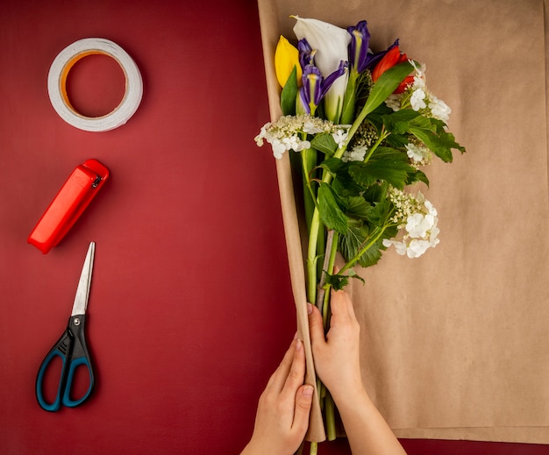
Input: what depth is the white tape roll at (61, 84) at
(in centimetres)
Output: 81.5 centimetres
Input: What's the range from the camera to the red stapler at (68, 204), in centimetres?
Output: 81.8 centimetres
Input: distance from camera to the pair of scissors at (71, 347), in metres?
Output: 0.846 metres
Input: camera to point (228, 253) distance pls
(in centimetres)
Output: 85.4 centimetres
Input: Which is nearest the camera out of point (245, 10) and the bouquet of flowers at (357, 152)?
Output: the bouquet of flowers at (357, 152)
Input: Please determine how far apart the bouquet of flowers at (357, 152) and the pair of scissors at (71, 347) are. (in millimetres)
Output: 429 millimetres
